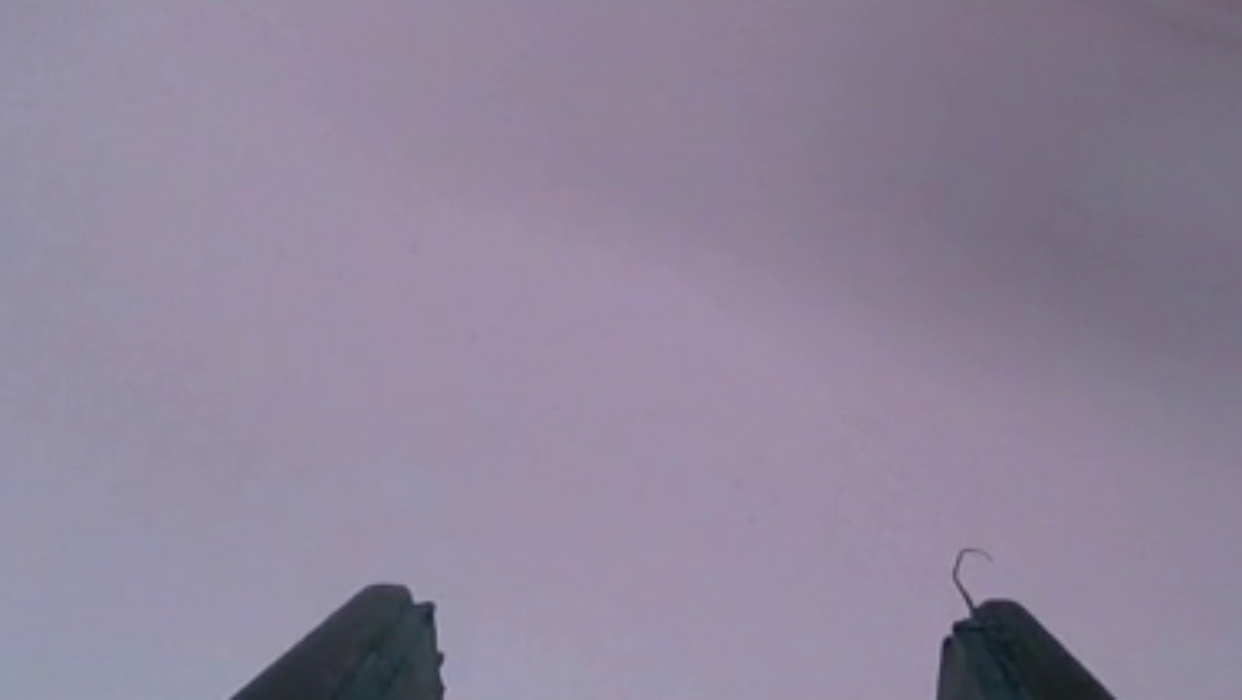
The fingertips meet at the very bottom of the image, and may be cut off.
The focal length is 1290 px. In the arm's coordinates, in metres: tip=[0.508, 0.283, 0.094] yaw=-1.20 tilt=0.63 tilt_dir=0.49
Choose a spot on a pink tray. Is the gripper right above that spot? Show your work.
Pink tray: pixel (330, 113)
Where the gripper would land: (749, 569)
Offset right in the image ≈ -0.059 m
Offset up in the image ≈ 0.061 m
Image right, in the arm's axes = (cos(yaw), sin(yaw)) = (cos(-1.20), sin(-1.20)) = (0.362, -0.932)
Image up, in the arm's axes = (-sin(yaw), cos(yaw)) = (0.932, 0.362)
Move = offset right · image right + offset up · image up = -0.059 · (0.362, -0.932) + 0.061 · (0.932, 0.362) = (0.035, 0.077) m
Goal = tip + move = (0.508, 0.283) + (0.035, 0.077) = (0.543, 0.360) m
Length of the move = √(0.035² + 0.077²) = 0.085 m
Lined up (within 0.02 m)? 0.085 ≥ 0.02, so no
